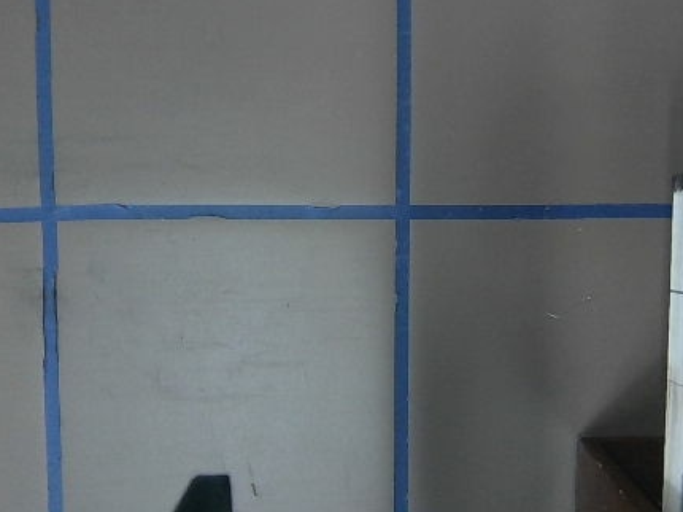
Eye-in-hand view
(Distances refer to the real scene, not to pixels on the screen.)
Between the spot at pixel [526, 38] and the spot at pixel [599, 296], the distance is 0.186m.
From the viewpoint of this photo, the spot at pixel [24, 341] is 0.530m away.
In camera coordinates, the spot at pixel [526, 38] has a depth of 0.490m.
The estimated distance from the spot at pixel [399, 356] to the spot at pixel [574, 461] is 0.146m.
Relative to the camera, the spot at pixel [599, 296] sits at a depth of 0.506m.
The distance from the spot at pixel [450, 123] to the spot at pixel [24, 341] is 0.331m.
